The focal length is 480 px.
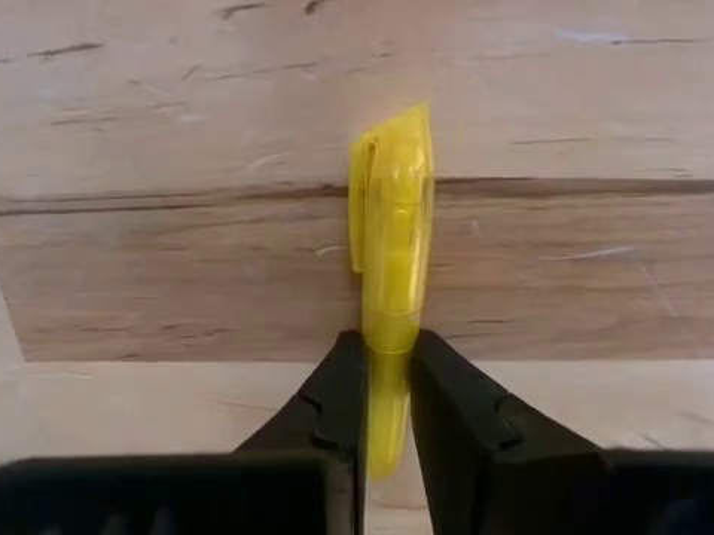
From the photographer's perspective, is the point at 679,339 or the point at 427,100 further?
the point at 679,339

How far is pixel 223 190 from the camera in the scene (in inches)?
3.47

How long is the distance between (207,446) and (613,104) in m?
0.11

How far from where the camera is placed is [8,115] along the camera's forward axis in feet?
0.26

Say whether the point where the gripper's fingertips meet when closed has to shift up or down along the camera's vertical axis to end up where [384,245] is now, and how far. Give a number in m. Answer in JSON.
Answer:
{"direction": "up", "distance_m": 0.022}

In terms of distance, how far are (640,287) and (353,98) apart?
7.1cm

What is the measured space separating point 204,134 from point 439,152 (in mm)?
42

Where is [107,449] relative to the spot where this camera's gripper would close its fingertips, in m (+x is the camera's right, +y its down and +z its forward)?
(-0.068, 0.026, 0.005)

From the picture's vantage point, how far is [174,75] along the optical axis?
79 millimetres

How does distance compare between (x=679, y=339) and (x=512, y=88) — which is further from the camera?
(x=679, y=339)

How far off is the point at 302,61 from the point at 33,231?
0.197ft

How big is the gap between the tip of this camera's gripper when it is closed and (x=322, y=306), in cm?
2.0

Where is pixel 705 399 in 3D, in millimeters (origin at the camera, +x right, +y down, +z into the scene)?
(84, 32, 117)

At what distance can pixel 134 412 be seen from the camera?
11.0cm

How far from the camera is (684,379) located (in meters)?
0.11

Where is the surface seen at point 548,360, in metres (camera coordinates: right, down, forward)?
(0.043, 0.021, 0.109)

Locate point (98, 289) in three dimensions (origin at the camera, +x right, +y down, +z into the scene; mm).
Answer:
(-52, 4, 95)

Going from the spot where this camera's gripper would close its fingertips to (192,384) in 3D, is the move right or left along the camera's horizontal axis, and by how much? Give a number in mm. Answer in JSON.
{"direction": "left", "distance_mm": 45}

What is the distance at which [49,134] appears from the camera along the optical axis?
0.268 feet

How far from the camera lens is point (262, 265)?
0.312 feet

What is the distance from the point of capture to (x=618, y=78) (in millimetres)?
83

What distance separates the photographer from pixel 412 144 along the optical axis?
0.08 m

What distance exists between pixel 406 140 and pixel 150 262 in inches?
2.14

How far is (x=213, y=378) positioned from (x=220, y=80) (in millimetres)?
63
